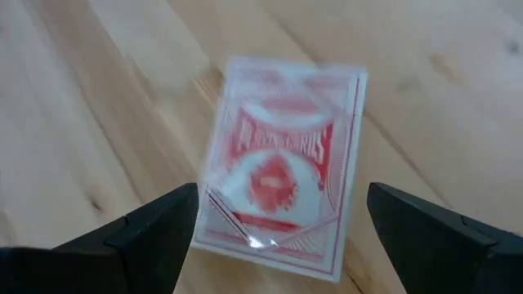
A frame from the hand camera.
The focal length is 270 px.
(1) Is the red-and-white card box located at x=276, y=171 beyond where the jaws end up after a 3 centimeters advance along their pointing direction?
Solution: No.
